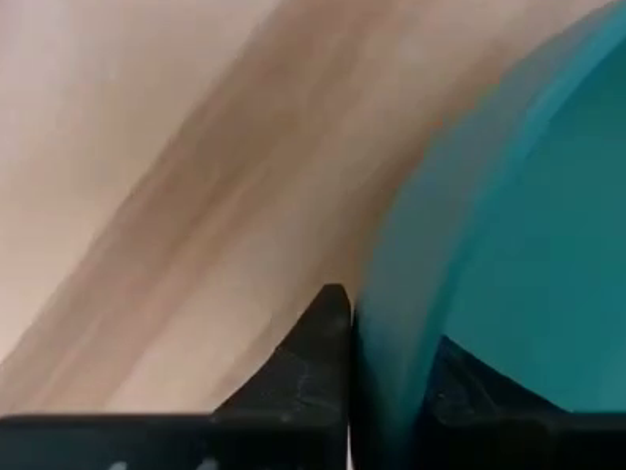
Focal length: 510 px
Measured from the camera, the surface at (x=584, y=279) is 13.2 centimetres away.
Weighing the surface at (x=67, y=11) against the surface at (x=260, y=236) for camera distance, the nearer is the surface at (x=67, y=11).
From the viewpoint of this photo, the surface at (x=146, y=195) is 11.0 centimetres away.
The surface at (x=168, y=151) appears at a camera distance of 10.9 centimetres.
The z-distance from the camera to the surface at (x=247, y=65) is 10.8 centimetres.
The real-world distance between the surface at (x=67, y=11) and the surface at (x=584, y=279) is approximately 13.3 centimetres.
